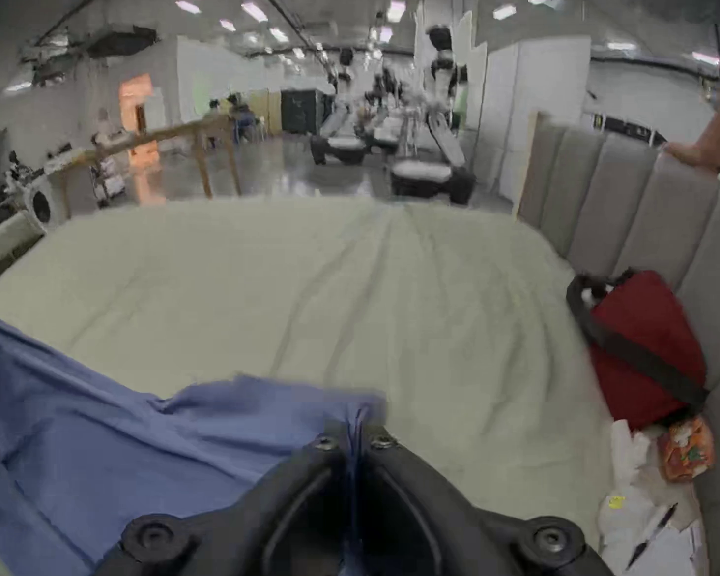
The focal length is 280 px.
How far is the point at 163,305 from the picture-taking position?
390mm

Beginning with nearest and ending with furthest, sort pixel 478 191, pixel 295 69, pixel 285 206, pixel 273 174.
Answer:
1. pixel 285 206
2. pixel 478 191
3. pixel 273 174
4. pixel 295 69

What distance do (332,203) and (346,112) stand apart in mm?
3026

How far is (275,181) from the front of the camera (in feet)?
9.668

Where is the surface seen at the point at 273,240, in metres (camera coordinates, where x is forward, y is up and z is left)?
(0.593, 0.106, 0.190)

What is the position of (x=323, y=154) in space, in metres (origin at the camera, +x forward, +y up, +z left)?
(3.281, 1.699, 0.452)

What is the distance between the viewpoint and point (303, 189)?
261.3 cm

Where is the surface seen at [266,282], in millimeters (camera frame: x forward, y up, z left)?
(459, 11, 159)

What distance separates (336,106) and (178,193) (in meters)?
2.213

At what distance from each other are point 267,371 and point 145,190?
14.370 feet

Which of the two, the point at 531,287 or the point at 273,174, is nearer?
the point at 531,287

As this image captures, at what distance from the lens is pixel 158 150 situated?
5.308 meters

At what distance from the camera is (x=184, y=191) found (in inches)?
112.22

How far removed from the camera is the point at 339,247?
1.880 feet

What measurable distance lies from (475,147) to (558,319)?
3628 millimetres

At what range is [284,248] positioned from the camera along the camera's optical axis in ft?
1.841

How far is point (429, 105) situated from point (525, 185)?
142.7cm

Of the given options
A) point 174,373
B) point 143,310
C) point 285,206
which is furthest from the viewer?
point 285,206

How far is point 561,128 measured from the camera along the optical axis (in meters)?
0.562

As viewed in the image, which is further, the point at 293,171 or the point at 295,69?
the point at 295,69

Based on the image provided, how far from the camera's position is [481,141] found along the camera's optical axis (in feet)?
10.021

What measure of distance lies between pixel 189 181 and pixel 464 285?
13.537ft

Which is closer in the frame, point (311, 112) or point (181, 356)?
point (181, 356)
